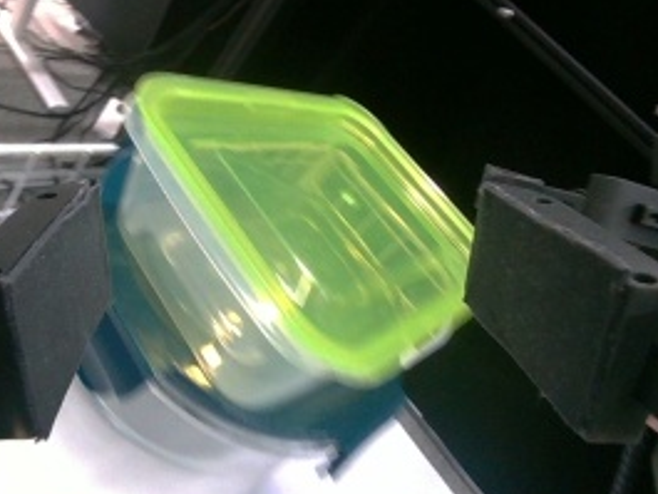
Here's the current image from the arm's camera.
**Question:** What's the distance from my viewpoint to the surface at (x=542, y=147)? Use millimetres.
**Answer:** approximately 1205 mm

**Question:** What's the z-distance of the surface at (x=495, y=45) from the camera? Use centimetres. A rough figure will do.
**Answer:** approximately 123 cm

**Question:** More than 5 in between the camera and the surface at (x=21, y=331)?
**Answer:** no

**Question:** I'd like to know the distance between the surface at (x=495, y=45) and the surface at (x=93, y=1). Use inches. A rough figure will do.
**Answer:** approximately 41 in

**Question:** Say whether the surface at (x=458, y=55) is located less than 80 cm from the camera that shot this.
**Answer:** no

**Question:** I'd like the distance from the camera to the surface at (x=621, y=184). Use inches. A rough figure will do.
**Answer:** approximately 10 in

